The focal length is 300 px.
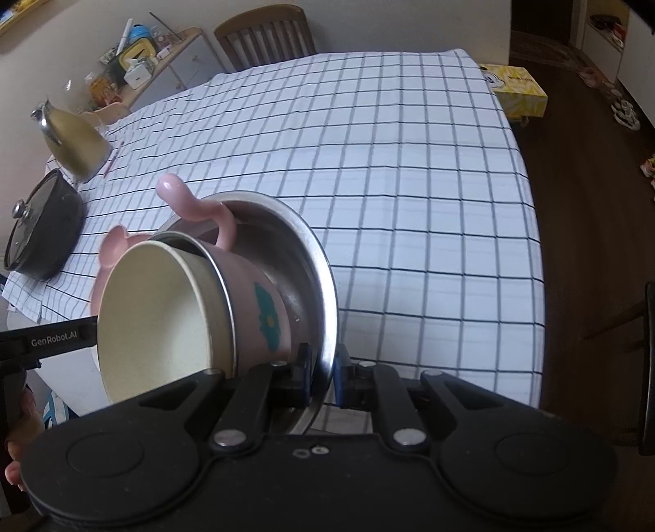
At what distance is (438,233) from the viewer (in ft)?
1.017

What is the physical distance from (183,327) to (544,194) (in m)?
1.406

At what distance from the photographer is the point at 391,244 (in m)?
0.319

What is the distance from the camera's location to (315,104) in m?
0.460

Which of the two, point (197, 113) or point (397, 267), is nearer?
point (397, 267)

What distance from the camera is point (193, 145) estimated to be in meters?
0.513

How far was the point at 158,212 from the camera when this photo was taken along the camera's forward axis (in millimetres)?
458

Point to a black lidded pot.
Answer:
(41, 229)

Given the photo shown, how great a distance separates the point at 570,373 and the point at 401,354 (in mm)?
943

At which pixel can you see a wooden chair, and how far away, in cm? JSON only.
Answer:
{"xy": [266, 33], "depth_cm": 95.7}

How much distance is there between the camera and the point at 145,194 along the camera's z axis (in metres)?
0.496

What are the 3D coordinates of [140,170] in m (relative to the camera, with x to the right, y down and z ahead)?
(-0.388, -0.233, 0.543)

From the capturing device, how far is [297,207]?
374 millimetres

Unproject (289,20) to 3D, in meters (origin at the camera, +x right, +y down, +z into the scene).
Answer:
(-0.122, -0.988, 0.852)

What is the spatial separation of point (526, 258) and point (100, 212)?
763 millimetres

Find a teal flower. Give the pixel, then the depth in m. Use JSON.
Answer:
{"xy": [269, 324], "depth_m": 0.137}

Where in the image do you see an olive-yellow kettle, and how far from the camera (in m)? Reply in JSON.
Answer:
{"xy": [76, 140], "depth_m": 0.543}

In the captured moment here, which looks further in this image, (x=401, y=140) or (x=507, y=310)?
(x=401, y=140)

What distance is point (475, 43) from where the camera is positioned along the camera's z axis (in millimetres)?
831

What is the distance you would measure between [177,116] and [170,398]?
2.432 ft

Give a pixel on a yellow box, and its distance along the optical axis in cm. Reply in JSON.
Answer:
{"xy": [519, 90], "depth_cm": 79.3}

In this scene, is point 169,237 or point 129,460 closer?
point 129,460
